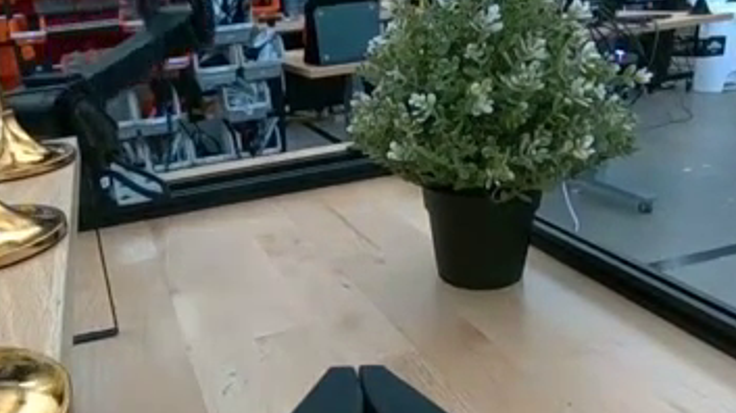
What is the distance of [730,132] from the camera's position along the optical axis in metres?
4.303

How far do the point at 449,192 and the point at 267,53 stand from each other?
204.1 centimetres

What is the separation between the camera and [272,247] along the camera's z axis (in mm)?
624

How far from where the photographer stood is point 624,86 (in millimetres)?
476

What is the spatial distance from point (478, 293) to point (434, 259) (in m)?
0.072

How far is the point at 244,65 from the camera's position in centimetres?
239.0

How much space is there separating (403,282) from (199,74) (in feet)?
6.759

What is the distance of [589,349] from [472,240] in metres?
0.114

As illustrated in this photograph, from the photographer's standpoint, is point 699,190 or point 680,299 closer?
point 680,299

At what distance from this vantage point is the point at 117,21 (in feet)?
7.656

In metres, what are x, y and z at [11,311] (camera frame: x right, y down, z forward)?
(-0.109, 0.032, 0.192)

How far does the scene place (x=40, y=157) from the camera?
1.136ft

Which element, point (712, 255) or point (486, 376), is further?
point (712, 255)

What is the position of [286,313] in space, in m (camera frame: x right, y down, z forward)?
(-0.061, 0.081, 0.494)

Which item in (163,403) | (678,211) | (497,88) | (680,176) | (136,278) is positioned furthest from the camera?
(680,176)

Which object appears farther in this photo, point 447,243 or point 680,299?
point 447,243

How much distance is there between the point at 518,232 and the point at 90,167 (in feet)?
1.494

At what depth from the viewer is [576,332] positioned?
0.452 m

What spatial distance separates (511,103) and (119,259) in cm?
38.9

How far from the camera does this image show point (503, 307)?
1.610 ft

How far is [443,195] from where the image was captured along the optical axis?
492mm

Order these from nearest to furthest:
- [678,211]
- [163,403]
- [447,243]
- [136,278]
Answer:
[163,403]
[447,243]
[136,278]
[678,211]

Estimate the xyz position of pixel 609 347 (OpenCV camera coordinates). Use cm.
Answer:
(15.0, 8.9, 43.4)
